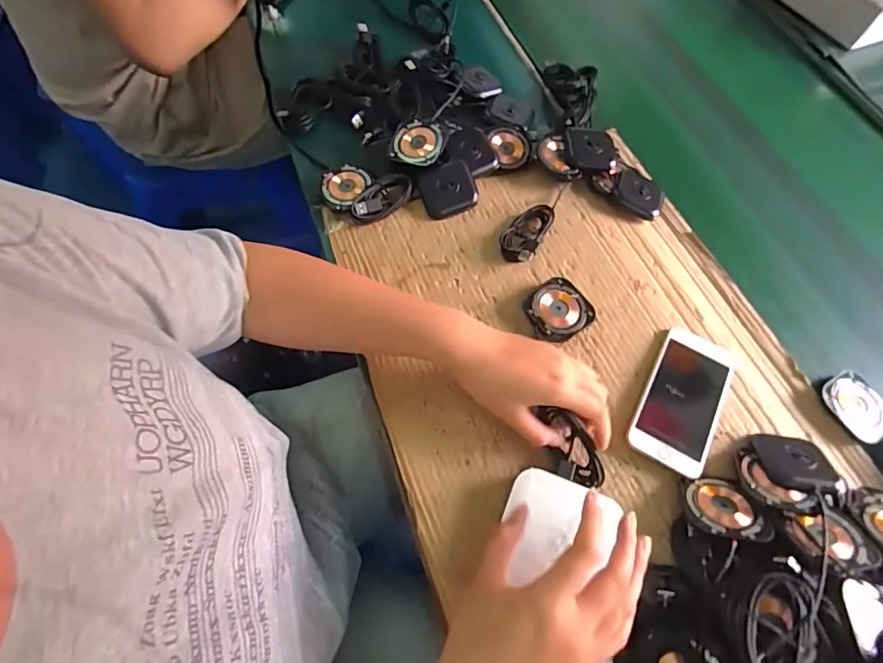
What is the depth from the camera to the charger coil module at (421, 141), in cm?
53.4
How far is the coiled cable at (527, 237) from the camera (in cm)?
51.8
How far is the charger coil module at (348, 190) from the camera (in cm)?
54.0
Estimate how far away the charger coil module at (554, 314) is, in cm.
47.7
